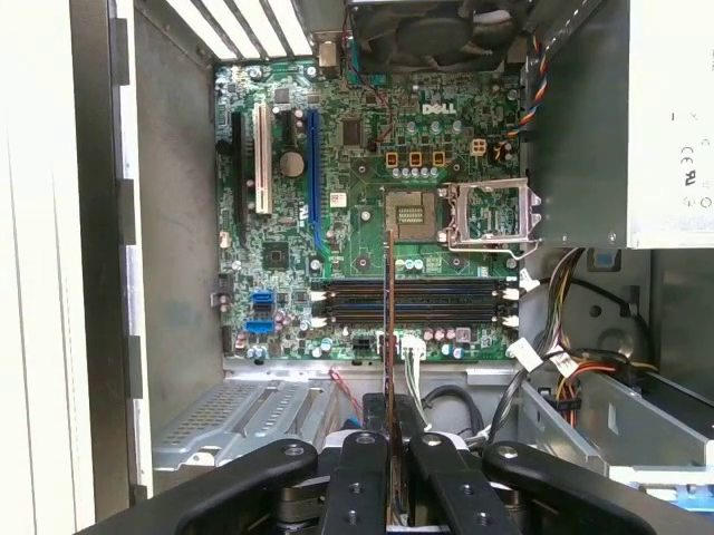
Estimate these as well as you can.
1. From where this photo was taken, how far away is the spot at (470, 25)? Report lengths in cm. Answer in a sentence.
Relative to the camera, the spot at (470, 25) sits at a depth of 23.7 cm.
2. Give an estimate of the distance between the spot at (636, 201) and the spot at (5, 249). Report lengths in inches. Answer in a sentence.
The spot at (636, 201) and the spot at (5, 249) sit about 19.2 in from each other.
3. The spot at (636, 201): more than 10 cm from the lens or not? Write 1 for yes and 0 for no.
1
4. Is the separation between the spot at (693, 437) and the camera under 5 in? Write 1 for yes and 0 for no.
0
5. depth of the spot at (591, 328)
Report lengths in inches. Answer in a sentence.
The spot at (591, 328) lies at roughly 14.1 in from the camera.
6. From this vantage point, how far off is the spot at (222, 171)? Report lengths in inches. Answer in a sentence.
The camera is separated from the spot at (222, 171) by 14.2 in.
